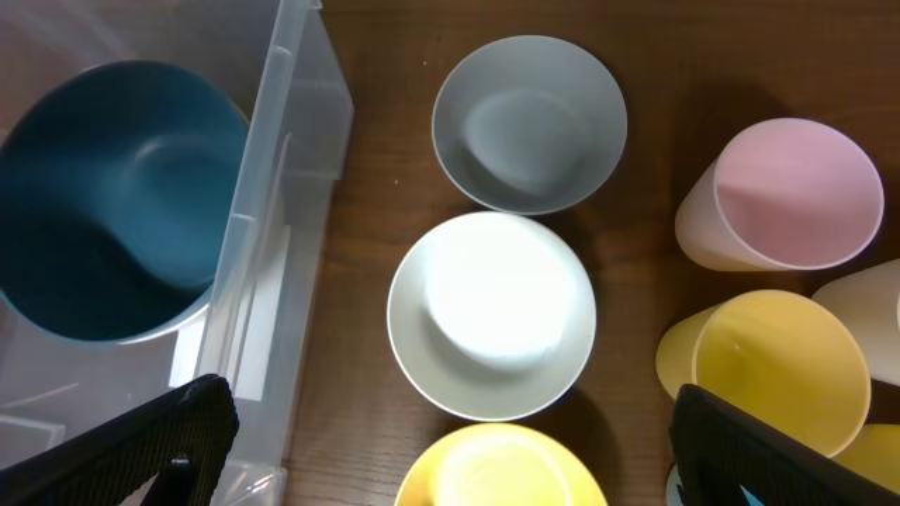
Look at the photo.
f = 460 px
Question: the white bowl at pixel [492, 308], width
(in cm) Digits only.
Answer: 11.9

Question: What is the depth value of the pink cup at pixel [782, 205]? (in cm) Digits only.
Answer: 27.3

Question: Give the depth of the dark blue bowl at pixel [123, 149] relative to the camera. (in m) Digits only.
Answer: 0.307

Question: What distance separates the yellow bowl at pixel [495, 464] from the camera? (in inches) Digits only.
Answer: 11.3

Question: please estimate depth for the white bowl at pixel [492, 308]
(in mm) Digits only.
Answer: 304

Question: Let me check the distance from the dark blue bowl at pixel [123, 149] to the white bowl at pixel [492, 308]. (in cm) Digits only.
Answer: 27.2

